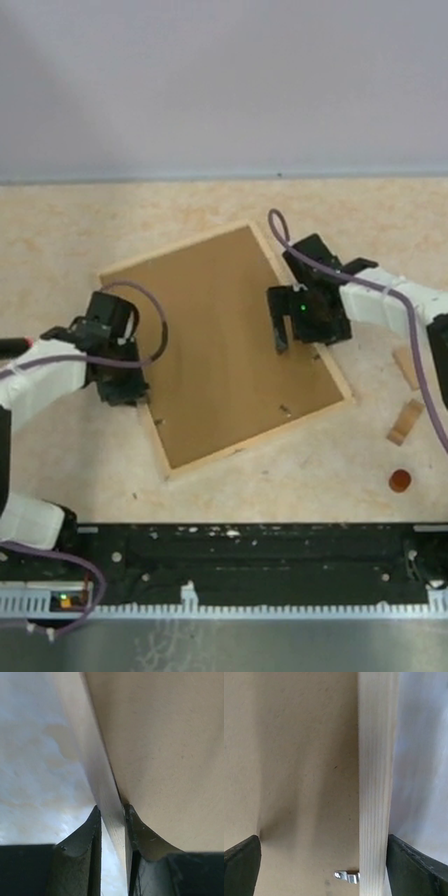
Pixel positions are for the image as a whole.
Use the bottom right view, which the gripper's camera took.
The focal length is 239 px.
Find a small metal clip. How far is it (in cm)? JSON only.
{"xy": [347, 876], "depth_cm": 16.3}
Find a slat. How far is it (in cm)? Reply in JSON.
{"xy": [375, 782], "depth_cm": 12.7}
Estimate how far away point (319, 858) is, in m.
0.160
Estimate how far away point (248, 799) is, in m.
0.147
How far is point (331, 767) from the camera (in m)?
0.129
